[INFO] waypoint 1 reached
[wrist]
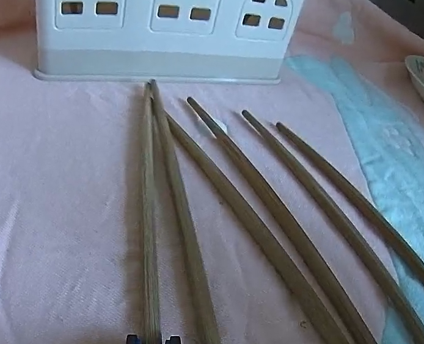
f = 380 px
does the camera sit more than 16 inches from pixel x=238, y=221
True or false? False.
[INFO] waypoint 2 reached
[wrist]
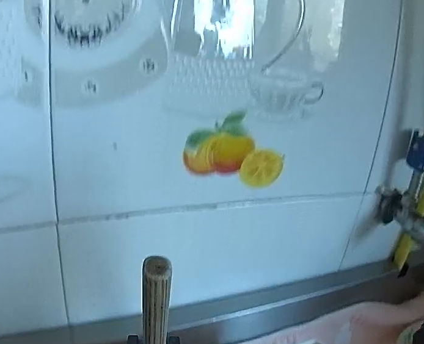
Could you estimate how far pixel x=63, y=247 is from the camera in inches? 11 inches.
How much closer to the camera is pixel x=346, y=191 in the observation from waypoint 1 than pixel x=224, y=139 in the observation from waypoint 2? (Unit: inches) 4 inches.
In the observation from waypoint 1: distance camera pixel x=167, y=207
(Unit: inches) 7 inches.
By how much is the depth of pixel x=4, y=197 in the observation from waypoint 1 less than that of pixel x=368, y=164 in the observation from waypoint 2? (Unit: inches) 10 inches.
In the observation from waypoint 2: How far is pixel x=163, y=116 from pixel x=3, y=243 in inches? 6 inches.
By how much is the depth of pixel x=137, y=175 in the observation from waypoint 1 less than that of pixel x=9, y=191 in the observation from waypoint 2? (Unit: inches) 2 inches.
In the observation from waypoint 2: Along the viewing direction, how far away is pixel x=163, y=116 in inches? 11 inches.
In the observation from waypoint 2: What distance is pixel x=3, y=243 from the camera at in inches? 10 inches.
